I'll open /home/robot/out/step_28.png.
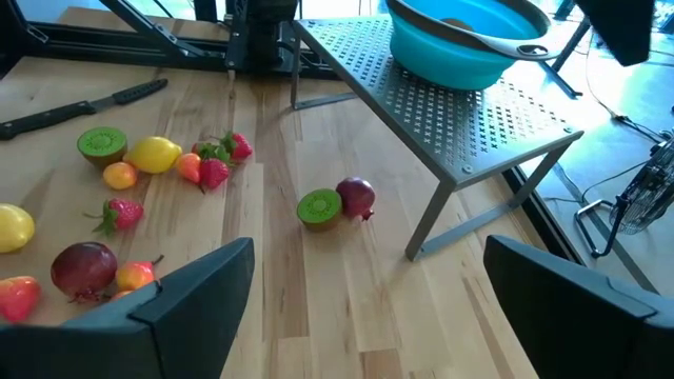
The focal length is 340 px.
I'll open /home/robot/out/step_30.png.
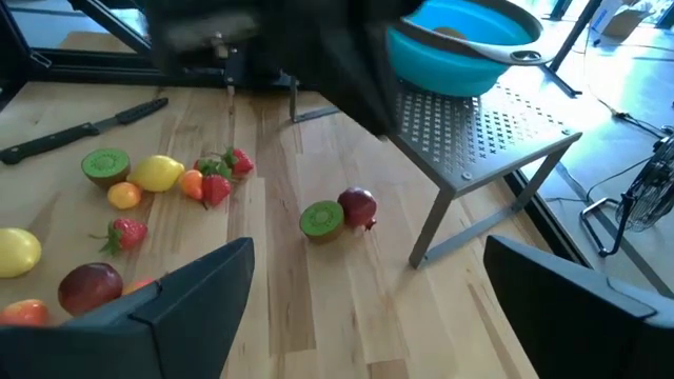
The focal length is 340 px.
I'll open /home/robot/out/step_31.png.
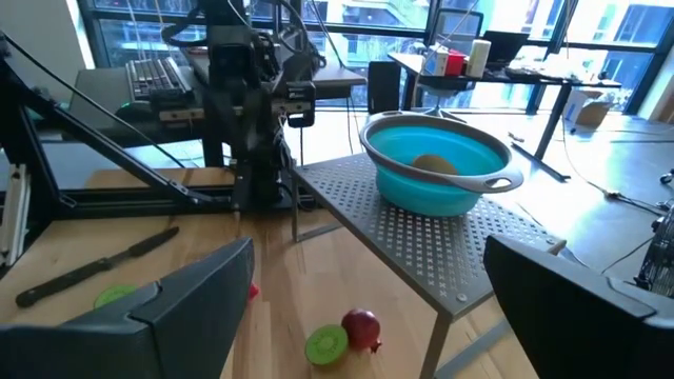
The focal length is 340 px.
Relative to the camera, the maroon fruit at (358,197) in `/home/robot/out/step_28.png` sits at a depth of 0.394 m.
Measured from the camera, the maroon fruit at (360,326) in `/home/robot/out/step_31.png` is 0.399 m away.
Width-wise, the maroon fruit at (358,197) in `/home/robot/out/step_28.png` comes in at 0.040 m.
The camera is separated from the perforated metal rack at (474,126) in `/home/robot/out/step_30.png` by 0.365 m.
